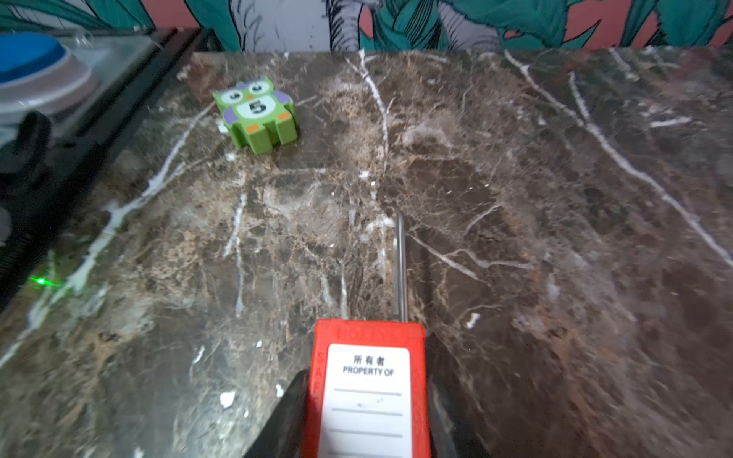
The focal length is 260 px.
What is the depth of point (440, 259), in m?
0.152
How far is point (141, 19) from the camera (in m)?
0.325
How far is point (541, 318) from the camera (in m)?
0.134
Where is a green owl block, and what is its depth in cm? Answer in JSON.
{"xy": [258, 110], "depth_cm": 20.1}
